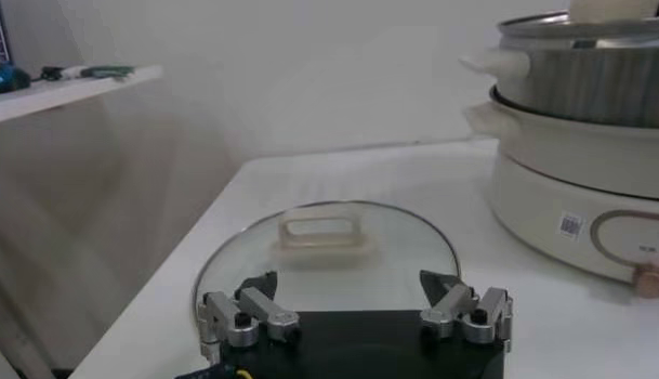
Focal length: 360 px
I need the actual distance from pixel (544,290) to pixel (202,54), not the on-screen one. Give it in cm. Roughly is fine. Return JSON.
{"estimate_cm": 67}
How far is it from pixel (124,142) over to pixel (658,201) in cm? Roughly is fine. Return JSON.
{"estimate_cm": 88}
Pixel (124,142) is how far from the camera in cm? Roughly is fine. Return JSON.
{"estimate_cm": 79}
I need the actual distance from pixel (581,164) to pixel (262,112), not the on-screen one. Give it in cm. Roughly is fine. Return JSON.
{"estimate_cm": 57}
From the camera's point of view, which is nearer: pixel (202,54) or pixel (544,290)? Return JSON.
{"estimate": "pixel (544,290)"}
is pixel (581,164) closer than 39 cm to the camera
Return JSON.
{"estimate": true}
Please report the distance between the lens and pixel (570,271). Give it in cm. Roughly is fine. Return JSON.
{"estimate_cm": 34}
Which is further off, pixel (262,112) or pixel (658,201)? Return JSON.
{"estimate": "pixel (262,112)"}
